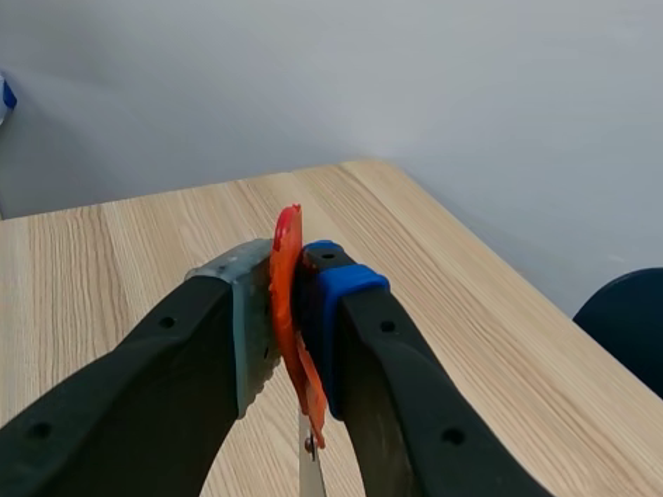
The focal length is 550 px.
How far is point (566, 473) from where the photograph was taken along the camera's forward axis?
409mm

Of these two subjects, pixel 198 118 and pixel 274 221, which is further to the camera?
pixel 198 118

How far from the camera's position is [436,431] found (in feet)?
0.212

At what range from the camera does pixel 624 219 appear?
0.778 meters

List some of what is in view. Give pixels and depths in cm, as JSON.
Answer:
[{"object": "red tag", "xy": [284, 298], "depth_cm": 11.6}]

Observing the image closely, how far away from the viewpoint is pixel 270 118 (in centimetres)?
78.6

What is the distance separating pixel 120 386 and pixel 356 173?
70.2 centimetres

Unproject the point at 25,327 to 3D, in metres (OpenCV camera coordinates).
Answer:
(-0.277, 0.072, 0.502)

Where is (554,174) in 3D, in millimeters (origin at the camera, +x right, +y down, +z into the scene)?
(311, -103, 758)

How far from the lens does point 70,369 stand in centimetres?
46.7

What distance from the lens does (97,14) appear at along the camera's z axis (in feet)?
2.419

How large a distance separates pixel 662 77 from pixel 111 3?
27.84 inches

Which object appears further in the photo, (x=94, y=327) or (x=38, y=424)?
(x=94, y=327)

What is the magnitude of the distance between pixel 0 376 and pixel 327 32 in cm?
52.9

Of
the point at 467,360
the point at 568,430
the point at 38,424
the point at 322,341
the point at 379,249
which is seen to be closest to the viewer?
the point at 38,424

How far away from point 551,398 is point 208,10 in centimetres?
60.9

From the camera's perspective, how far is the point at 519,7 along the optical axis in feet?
2.109

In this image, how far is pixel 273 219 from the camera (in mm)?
659
